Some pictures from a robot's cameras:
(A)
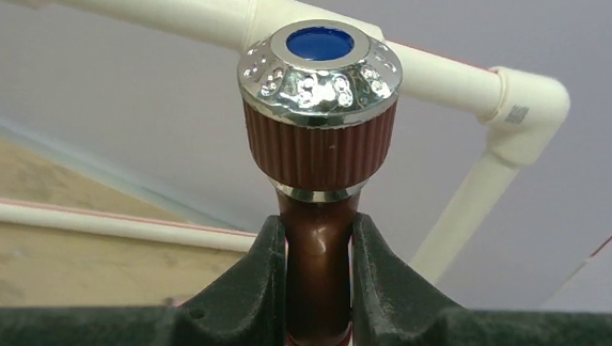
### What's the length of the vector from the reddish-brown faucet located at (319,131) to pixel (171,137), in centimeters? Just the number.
52.5

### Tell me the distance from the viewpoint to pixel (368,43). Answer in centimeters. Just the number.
10.8

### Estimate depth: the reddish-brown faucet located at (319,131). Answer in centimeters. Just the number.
9.9

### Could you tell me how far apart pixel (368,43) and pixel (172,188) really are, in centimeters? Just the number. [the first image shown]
56.6

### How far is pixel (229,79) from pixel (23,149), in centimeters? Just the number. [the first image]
30.2

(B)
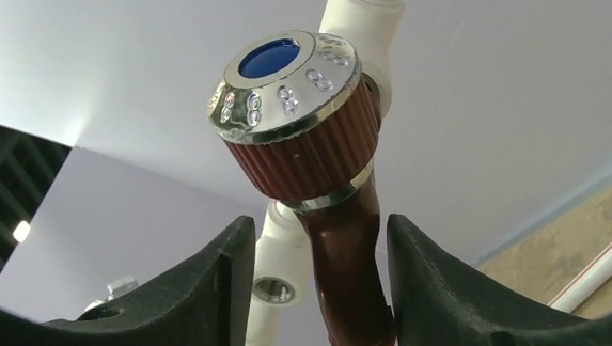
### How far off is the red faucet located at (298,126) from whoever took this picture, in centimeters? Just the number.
10.7

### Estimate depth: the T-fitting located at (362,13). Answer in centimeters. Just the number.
18.9

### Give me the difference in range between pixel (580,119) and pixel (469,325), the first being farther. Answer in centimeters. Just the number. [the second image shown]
49.0

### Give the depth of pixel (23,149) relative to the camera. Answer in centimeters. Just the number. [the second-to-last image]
61.6

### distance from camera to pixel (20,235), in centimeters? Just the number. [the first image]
52.1

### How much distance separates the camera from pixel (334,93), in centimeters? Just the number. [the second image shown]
10.8

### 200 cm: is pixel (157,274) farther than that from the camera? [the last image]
no

